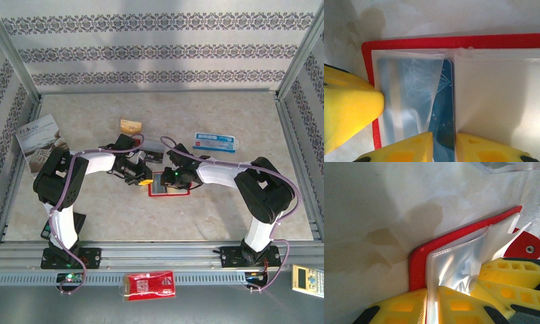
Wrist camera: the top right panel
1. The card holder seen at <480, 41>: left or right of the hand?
Right.
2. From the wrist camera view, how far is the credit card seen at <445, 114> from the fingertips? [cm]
About 1.6 centimetres.
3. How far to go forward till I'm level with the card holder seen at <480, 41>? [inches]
About 0.3 inches.
